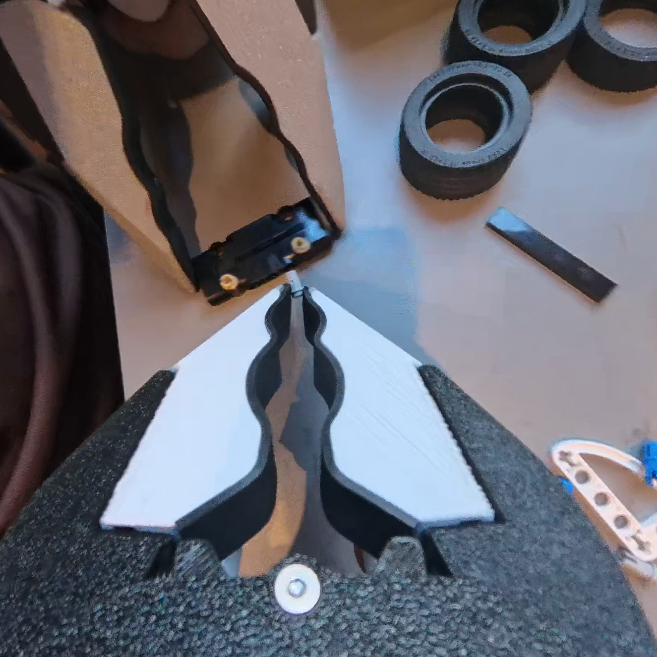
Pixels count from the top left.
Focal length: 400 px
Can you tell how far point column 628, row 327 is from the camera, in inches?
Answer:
5.7 inches
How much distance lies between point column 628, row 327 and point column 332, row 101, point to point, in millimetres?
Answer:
146 millimetres
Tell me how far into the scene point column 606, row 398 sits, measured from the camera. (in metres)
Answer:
0.142 metres
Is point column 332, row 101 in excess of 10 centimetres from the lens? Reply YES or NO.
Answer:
YES
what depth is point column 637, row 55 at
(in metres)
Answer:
0.147 metres
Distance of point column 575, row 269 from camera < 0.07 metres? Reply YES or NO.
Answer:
NO
